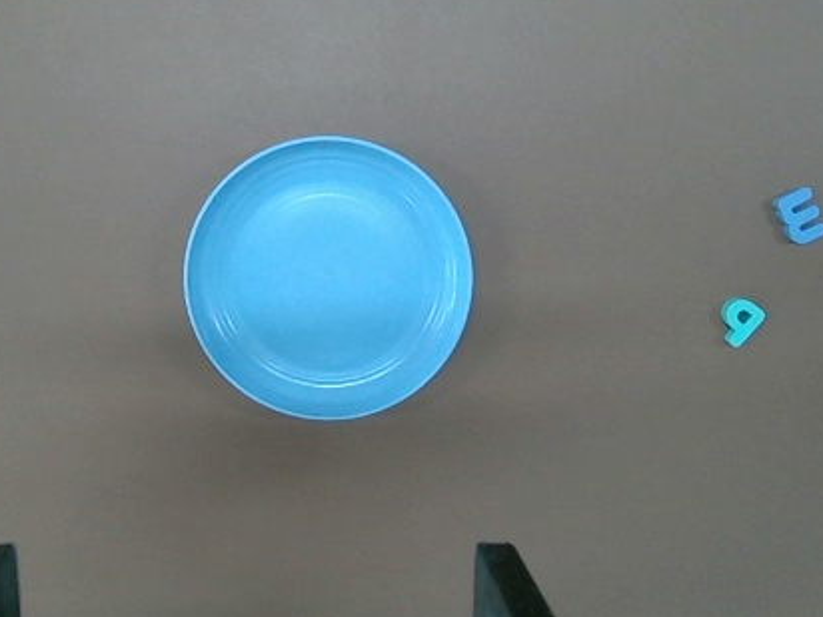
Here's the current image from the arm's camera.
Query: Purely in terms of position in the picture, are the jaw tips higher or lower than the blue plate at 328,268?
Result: In the picture, the jaw tips appear lower than the blue plate at 328,268.
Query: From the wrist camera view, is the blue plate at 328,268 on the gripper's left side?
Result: Nope.
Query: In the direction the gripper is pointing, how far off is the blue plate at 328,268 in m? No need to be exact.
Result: 0.39 m more.
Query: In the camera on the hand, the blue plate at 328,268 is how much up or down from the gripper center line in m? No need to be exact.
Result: You need 0.03 m up.
